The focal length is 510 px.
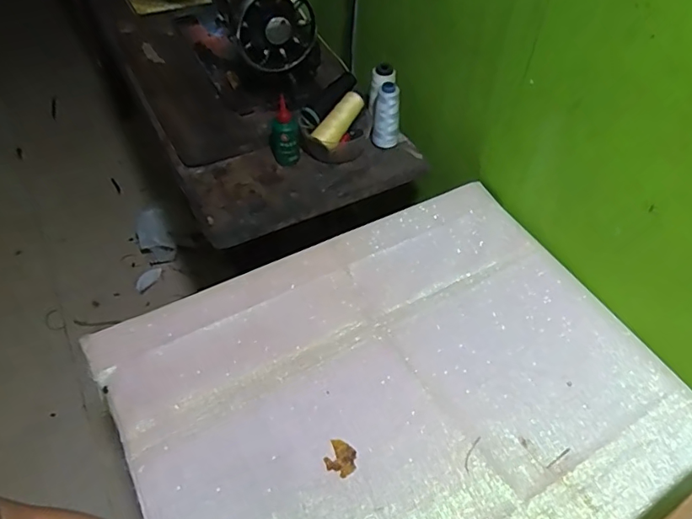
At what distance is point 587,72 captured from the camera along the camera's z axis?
57.2 cm

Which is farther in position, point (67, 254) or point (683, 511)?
point (67, 254)

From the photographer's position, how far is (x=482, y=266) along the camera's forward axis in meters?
0.731

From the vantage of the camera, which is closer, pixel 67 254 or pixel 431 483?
pixel 431 483

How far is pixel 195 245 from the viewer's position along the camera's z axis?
1581mm

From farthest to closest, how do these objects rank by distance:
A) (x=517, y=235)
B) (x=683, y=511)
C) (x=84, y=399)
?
(x=84, y=399) > (x=517, y=235) > (x=683, y=511)

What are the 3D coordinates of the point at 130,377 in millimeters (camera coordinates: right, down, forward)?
(-253, 139, 632)

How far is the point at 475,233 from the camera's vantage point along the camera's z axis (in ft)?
2.510

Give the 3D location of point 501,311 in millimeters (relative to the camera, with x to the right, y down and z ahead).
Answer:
(213, 71, 688)

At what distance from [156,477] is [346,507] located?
201mm

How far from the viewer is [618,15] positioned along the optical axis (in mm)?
513

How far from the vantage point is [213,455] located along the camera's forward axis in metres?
0.568

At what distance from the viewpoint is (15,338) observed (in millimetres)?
1485

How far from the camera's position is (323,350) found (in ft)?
2.143

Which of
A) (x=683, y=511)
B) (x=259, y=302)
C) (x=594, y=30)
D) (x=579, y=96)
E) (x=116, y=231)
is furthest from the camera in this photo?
(x=116, y=231)

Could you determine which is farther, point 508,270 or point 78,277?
point 78,277

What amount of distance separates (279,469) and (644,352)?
18.51 inches

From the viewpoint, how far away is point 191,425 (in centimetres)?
59.3

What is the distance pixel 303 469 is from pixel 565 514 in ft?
0.920

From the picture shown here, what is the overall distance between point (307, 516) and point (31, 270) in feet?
5.015

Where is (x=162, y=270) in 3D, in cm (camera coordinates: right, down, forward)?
(-55.5, 3.4, 161.5)

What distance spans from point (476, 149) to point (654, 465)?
0.495 m

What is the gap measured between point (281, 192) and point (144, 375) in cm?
35.0
